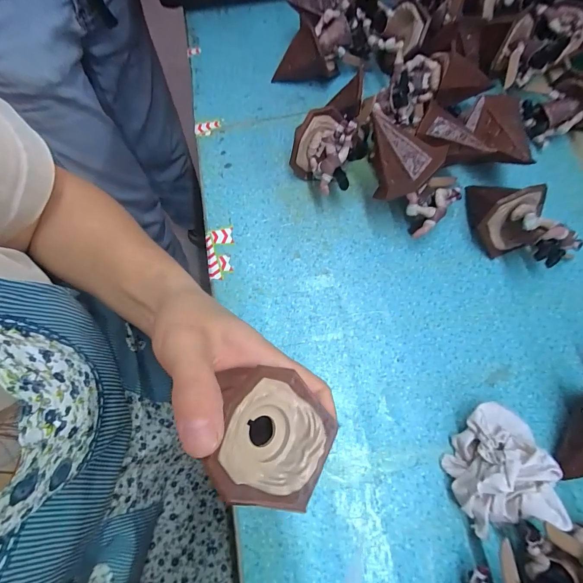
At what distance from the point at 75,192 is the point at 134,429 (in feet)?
0.760

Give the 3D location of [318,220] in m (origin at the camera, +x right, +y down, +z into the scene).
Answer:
(0.026, -0.070, 0.325)

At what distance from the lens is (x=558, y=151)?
0.359 metres

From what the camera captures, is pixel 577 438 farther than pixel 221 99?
No

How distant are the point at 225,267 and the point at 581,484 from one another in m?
0.324

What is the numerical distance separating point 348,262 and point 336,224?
0.042 m

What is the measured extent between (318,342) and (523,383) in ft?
0.556

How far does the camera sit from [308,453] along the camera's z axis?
170mm

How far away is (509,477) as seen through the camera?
0.675ft

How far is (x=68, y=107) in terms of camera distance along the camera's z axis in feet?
1.541

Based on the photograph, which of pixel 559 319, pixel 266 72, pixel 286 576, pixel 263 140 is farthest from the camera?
pixel 266 72

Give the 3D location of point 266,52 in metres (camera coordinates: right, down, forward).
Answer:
(-0.031, -0.302, 0.422)

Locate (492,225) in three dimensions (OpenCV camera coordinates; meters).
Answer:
(0.175, -0.058, 0.292)

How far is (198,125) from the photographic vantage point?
14.46 inches

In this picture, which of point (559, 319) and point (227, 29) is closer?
point (559, 319)

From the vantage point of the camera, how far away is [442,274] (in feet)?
1.003

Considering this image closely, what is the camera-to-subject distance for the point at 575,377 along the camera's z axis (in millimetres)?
272

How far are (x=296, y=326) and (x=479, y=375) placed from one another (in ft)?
0.508

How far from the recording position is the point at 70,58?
440mm

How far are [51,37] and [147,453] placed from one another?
50.3 cm

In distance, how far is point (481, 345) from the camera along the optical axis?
282 millimetres

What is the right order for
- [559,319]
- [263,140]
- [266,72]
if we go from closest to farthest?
[559,319]
[263,140]
[266,72]

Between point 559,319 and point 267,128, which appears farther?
point 267,128
